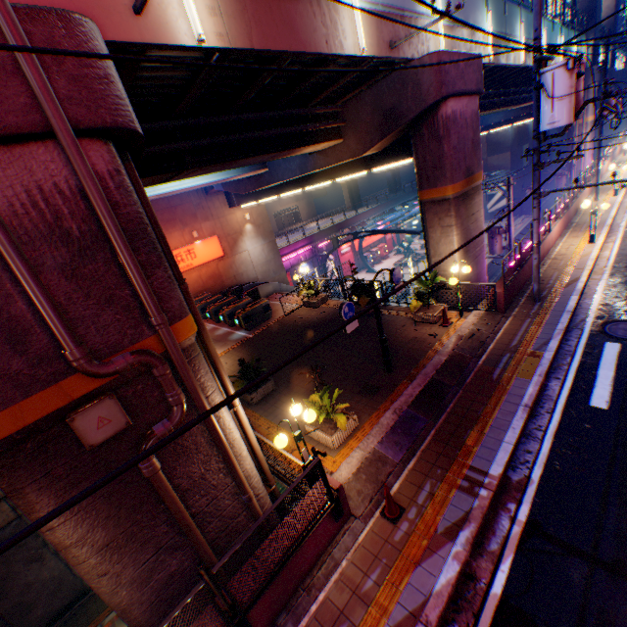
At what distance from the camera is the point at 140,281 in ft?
14.8

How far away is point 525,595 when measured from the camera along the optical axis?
16.5ft

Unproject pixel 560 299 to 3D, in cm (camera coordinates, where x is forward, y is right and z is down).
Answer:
(1220, 962, -55)

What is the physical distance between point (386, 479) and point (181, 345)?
5.48 m

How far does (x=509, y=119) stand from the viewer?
34.2m

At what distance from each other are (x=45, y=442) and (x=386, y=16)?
1296 centimetres

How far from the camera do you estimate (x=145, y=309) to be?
191 inches

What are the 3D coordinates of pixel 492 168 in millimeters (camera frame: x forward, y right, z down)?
(46062, 26270, -21232)

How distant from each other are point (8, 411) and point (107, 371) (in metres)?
1.11

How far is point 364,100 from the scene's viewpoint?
471 inches

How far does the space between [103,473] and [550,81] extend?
13.9 meters

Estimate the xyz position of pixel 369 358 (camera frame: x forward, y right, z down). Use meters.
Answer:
(11.70, 2.10, 1.66)

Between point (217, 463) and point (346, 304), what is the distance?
4.94 metres

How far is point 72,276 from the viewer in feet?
13.7

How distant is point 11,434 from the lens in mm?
3928

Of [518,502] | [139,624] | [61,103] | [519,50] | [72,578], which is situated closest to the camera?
[61,103]

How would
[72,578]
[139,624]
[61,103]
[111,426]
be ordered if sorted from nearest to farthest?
[61,103] < [111,426] < [139,624] < [72,578]

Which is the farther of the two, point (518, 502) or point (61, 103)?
point (518, 502)

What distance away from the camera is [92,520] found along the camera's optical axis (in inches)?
184

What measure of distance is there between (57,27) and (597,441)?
11775 millimetres

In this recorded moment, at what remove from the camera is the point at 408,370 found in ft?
34.2

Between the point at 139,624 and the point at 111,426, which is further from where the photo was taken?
the point at 139,624
